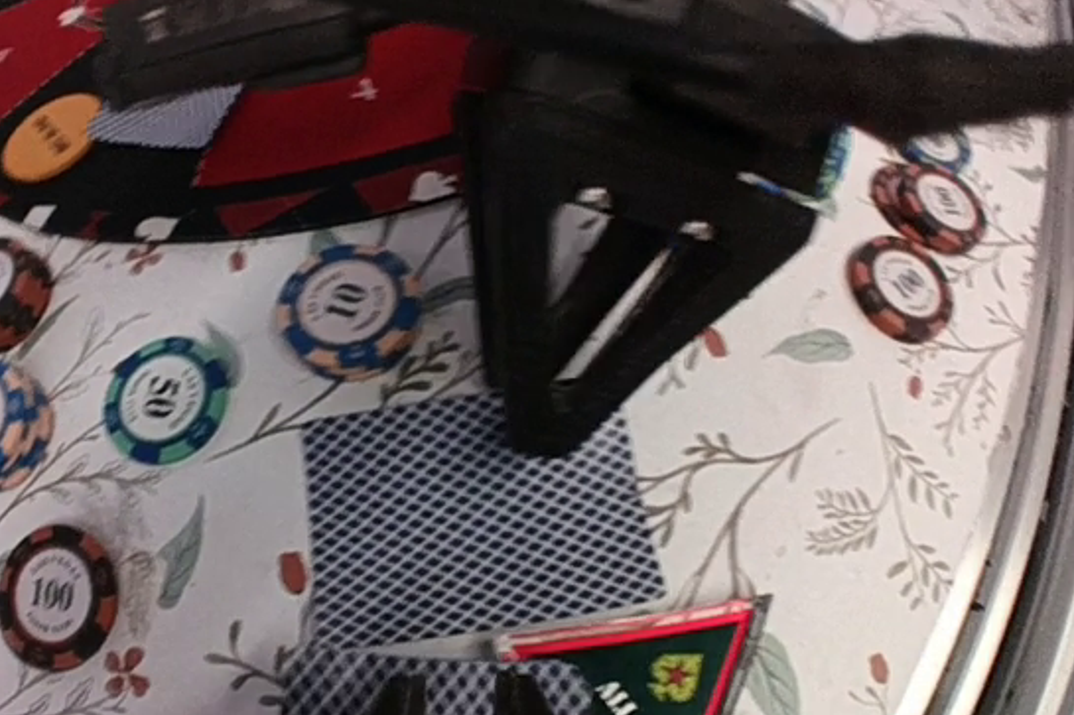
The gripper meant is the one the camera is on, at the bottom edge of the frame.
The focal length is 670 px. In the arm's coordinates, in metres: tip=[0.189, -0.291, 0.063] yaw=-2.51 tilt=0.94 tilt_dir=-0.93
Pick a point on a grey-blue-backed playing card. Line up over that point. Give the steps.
Grey-blue-backed playing card: at (466, 509)
Going straight down, the gripper lands at: (466, 697)
Error right in the picture ≈ 0.000 m
Error up in the picture ≈ 0.047 m
Picture right, in the arm's axes = (cos(yaw), sin(yaw)) = (cos(-2.51), sin(-2.51)) = (-0.807, -0.590)
Picture up, in the arm's axes = (-sin(yaw), cos(yaw)) = (0.590, -0.807)
Move = error right × picture right + error up × picture up = 0.000 × (-0.807, -0.590) + 0.047 × (0.590, -0.807) = (0.028, -0.038) m
Goal = tip + move = (0.189, -0.291) + (0.028, -0.038) = (0.217, -0.329) m
Length of the move = √(0.028² + (-0.038)²) = 0.047 m
Lined up before the move (within 0.02 m)? 0.047 ≥ 0.02, so no
